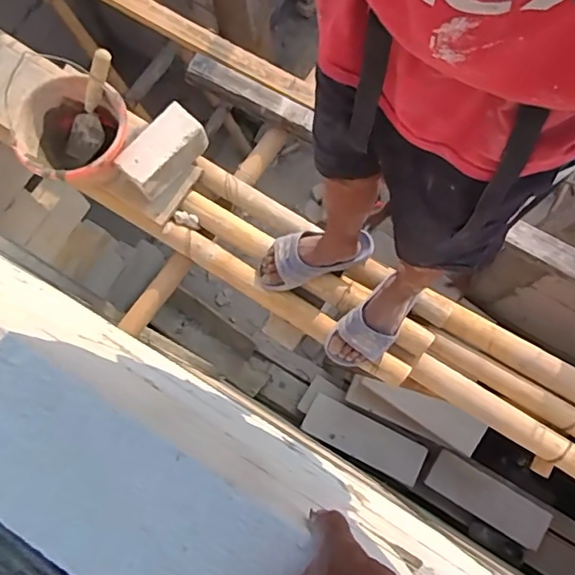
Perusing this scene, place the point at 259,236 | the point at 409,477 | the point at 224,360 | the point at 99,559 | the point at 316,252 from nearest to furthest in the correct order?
the point at 99,559, the point at 316,252, the point at 259,236, the point at 409,477, the point at 224,360

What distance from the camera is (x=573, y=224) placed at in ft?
5.52

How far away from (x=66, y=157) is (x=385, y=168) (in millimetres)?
875

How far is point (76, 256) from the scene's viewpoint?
215.5cm

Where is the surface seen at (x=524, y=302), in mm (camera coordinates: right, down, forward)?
(1064, 69, 2440)

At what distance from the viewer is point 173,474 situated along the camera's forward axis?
1.158 feet

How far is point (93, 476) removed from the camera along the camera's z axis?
35.3cm

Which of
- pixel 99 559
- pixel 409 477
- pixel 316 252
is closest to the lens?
pixel 99 559

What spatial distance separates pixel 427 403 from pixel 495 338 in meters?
1.37

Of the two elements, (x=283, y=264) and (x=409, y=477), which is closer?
(x=283, y=264)

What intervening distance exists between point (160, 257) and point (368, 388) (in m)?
1.26

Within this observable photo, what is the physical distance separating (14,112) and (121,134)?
23.0 centimetres

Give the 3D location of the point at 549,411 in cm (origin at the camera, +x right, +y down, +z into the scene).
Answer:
(60.3, 28.5, 124.9)

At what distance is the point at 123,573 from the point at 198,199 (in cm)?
102.9

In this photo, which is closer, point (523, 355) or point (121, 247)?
point (523, 355)

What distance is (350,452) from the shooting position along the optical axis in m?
2.42

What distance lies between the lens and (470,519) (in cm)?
240.5

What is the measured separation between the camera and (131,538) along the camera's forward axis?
34.2cm

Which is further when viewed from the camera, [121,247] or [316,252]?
[121,247]

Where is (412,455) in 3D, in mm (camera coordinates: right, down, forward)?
(565, 760, 2453)

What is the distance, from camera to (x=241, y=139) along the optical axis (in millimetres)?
2812

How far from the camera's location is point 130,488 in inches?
13.82

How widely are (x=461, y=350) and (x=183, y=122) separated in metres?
0.81
